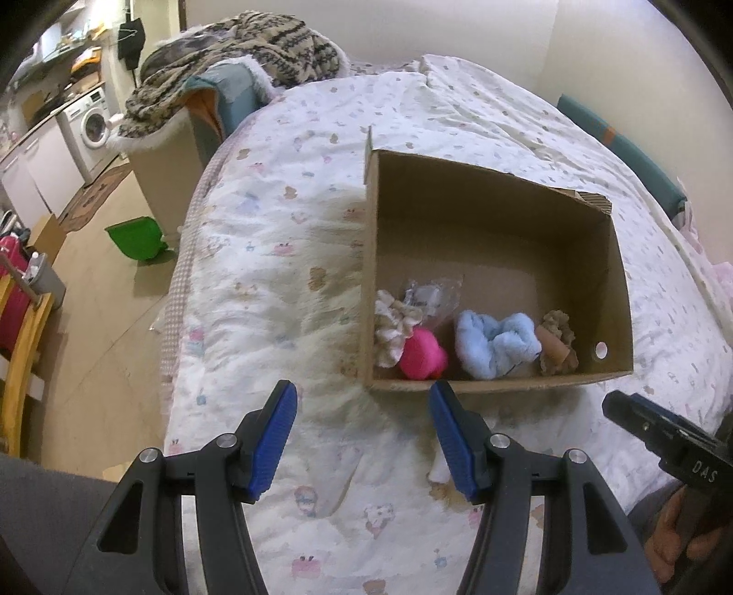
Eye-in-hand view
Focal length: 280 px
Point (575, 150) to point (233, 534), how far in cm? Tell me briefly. Around 124.6 centimeters.
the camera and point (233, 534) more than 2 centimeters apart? Yes.
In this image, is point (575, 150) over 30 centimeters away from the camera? Yes.
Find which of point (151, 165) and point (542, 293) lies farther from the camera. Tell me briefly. Point (151, 165) is further away.
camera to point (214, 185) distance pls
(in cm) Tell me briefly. Close to 34.0 centimeters.
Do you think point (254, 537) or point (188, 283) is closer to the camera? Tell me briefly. It looks like point (254, 537) is nearer.
